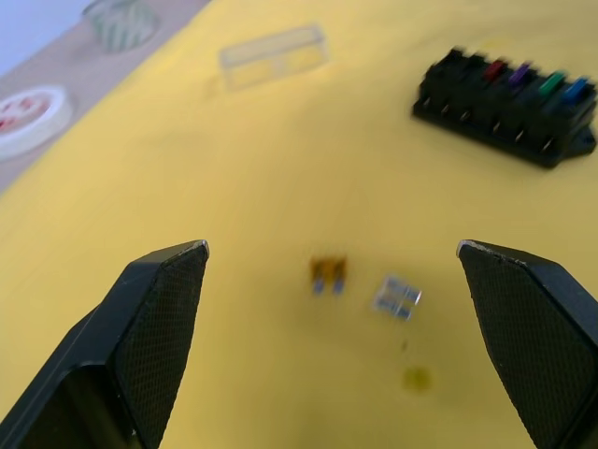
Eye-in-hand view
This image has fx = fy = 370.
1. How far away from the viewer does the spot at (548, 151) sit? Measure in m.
Around 0.200m
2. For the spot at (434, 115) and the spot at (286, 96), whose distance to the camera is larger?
The spot at (286, 96)
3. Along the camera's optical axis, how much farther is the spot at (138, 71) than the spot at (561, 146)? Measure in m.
Around 0.198m
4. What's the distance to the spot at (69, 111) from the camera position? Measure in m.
Around 0.392m
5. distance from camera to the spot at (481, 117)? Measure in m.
Around 0.222m
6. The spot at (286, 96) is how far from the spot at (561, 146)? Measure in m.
Around 0.195m
